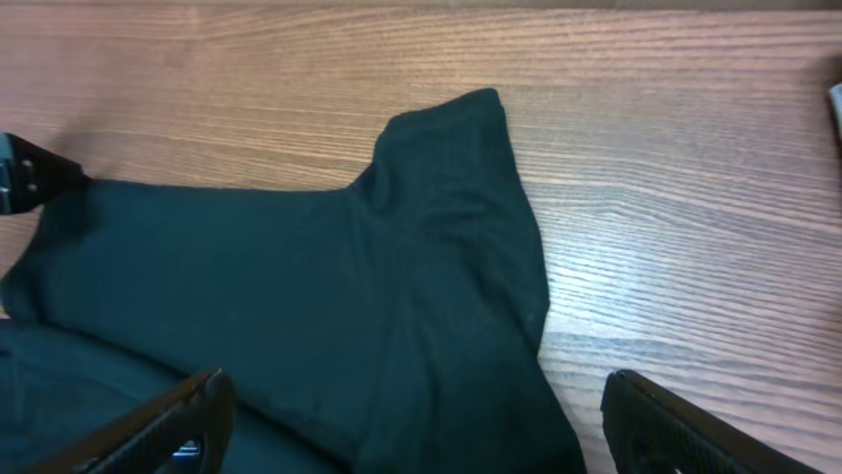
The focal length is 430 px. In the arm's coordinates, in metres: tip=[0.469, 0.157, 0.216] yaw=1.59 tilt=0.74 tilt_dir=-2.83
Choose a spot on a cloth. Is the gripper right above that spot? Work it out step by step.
Cloth: pixel (355, 294)
Spot straight below the gripper: (495, 366)
Gap right in the picture ≈ -0.109 m
Gap up in the picture ≈ 0.054 m
Picture right, in the arm's axes = (cos(yaw), sin(yaw)) = (cos(1.59), sin(1.59)) = (-0.019, 1.000)
Picture up, in the arm's axes = (-sin(yaw), cos(yaw)) = (-1.000, -0.019)
Move = gap right * picture right + gap up * picture up = -0.109 * (-0.019, 1.000) + 0.054 * (-1.000, -0.019) = (-0.052, -0.110) m
Goal = tip + move = (0.469, 0.157) + (-0.052, -0.110) = (0.417, 0.047) m
Distance to move = sqrt((-0.052)^2 + (-0.110)^2) = 0.122 m
Lined up (within 0.02 m)? 0.122 >= 0.02, so no
